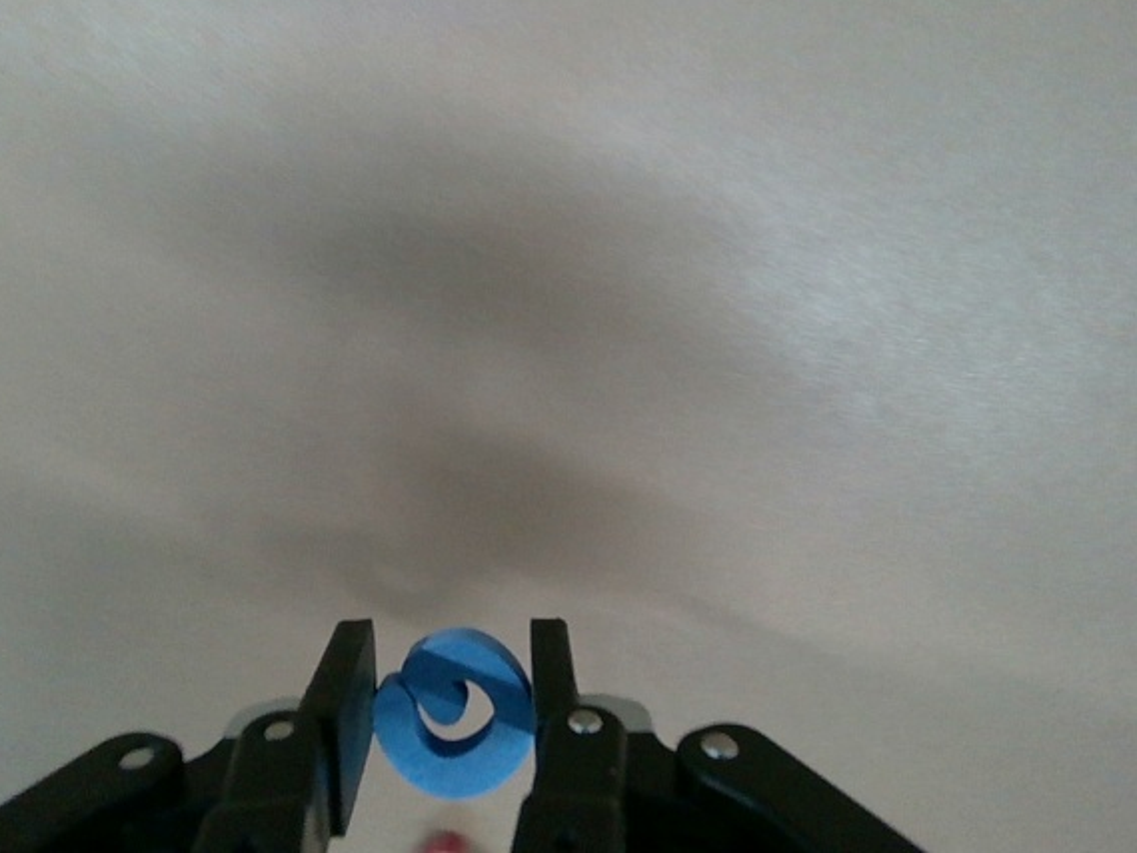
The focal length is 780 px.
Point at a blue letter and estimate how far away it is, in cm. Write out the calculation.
Position in the image: (454, 710)
Endpoints: (400, 774), (516, 658)
Size in pixels = sqrt((516 - 400)^2 + (774 - 658)^2) = 164 px
Actual size ≈ 3.1 cm
Distance from the camera = focal length * actual size / size in pixels = 780 * 3.1 / 164 = 14.7 cm
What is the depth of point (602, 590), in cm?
19.7
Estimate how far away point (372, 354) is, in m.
0.198
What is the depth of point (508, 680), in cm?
15.0
